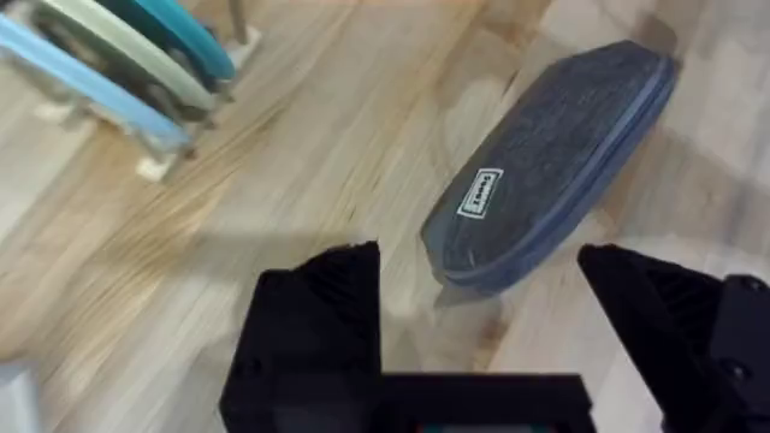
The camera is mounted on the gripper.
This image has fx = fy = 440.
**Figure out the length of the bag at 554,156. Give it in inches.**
Approximately 8.6 inches

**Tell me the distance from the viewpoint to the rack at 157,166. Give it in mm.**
Approximately 276 millimetres

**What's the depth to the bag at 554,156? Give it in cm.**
Approximately 27.5 centimetres

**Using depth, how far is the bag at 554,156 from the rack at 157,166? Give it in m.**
Approximately 0.249 metres

